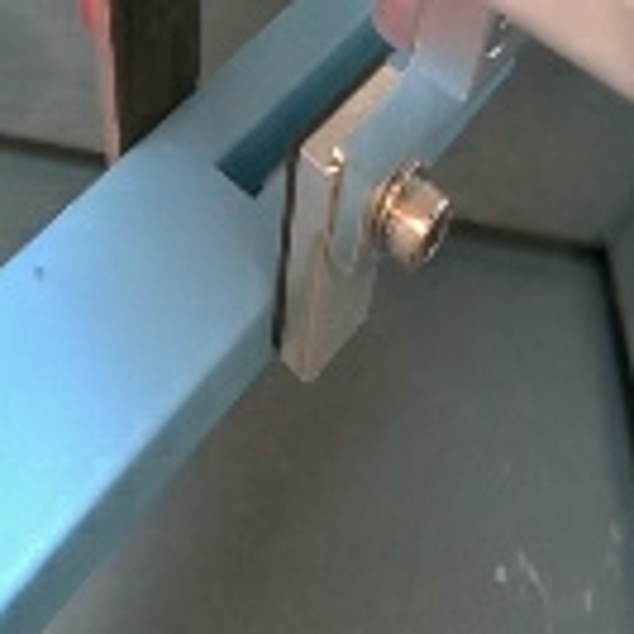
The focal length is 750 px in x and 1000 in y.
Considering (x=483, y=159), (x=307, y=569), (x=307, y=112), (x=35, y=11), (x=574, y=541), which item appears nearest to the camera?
(x=307, y=112)

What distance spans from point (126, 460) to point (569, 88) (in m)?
0.233

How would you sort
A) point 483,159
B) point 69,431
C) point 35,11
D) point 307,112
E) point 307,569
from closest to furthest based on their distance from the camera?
point 69,431, point 307,112, point 307,569, point 35,11, point 483,159

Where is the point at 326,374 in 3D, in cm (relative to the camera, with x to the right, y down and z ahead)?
(0.3, 1.5, 26.4)

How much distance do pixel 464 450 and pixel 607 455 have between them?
0.051 metres

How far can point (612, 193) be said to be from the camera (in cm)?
30.5

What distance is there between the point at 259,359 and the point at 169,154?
37mm

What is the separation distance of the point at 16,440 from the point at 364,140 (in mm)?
65

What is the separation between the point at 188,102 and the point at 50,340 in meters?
0.053

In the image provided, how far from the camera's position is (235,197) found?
14.5cm

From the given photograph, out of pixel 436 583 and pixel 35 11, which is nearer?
pixel 436 583

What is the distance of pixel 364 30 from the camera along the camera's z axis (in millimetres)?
177

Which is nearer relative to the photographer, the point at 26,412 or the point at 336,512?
the point at 26,412

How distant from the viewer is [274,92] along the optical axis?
0.161 m

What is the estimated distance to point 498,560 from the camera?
24.2 cm

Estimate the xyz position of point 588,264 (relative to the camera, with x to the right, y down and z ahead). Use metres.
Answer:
(0.105, -0.015, 0.314)

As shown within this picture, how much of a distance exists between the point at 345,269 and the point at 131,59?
0.172ft

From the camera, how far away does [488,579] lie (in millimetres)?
239

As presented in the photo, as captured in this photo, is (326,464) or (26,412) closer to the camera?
(26,412)

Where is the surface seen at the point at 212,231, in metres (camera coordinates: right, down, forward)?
(-0.020, -0.012, 0.140)

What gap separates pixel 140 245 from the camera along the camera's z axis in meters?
0.136

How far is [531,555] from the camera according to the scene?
0.246 meters

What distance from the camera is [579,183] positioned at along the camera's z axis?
303 mm
